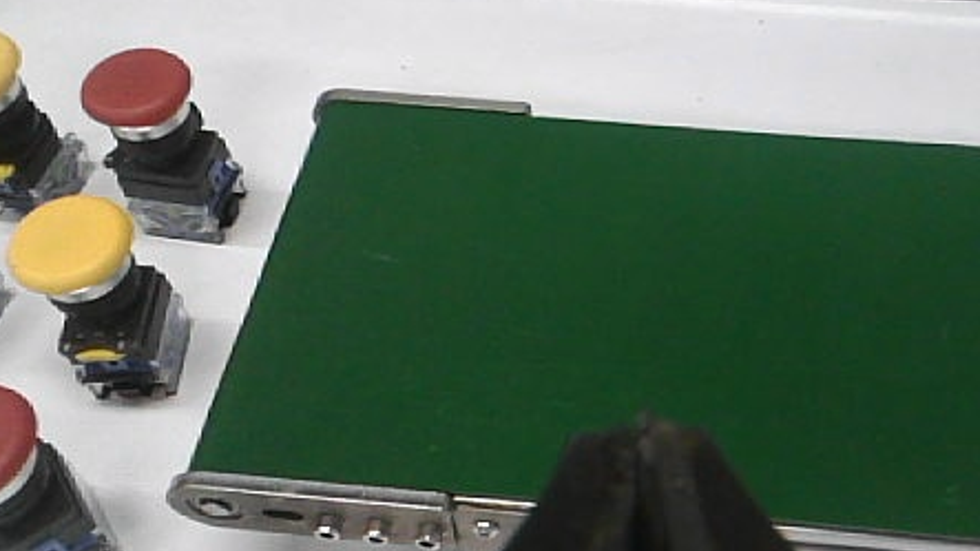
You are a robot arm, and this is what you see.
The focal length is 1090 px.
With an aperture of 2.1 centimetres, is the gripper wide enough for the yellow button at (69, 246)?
no
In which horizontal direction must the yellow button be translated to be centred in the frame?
right
